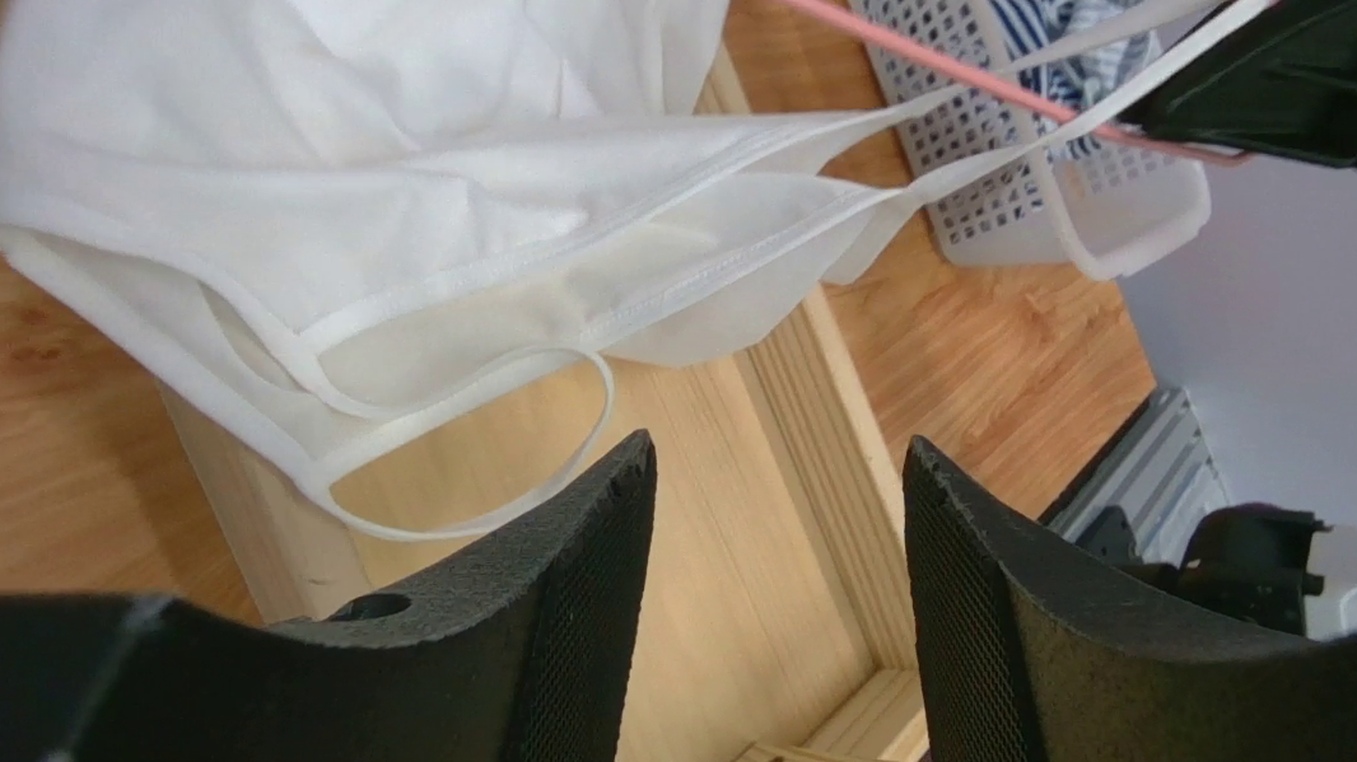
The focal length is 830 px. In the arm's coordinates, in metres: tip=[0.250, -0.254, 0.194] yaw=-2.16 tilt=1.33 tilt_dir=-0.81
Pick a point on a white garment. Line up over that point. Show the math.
White garment: pixel (348, 174)
Where the gripper would land: (423, 550)
Offset right in the image ≈ -0.058 m
Offset up in the image ≈ 0.094 m
Image right, in the arm's axes = (cos(yaw), sin(yaw)) = (cos(-2.16), sin(-2.16)) = (-0.556, -0.831)
Image up, in the arm's axes = (-sin(yaw), cos(yaw)) = (0.831, -0.556)
Move = offset right × image right + offset up × image up = -0.058 × (-0.556, -0.831) + 0.094 × (0.831, -0.556) = (0.110, -0.004) m
Goal = tip + move = (0.250, -0.254) + (0.110, -0.004) = (0.360, -0.258) m
Length of the move = √(0.110² + (-0.004)²) = 0.110 m
Lined up before the move (within 0.02 m)? 0.110 ≥ 0.02, so no
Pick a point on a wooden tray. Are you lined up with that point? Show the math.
Wooden tray: pixel (773, 655)
Where the gripper would land: (423, 550)
Offset right in the image ≈ 0.161 m
Offset up in the image ≈ -0.030 m
Image right, in the arm's axes = (cos(yaw), sin(yaw)) = (cos(-2.16), sin(-2.16)) = (-0.556, -0.831)
Image up, in the arm's axes = (-sin(yaw), cos(yaw)) = (0.831, -0.556)
Move = offset right × image right + offset up × image up = 0.161 × (-0.556, -0.831) + (-0.030) × (0.831, -0.556) = (-0.114, -0.117) m
Goal = tip + move = (0.250, -0.254) + (-0.114, -0.117) = (0.136, -0.371) m
Length of the move = √((-0.114)² + (-0.117)²) = 0.163 m
Lined up (within 0.02 m)? 0.163 ≥ 0.02, so no
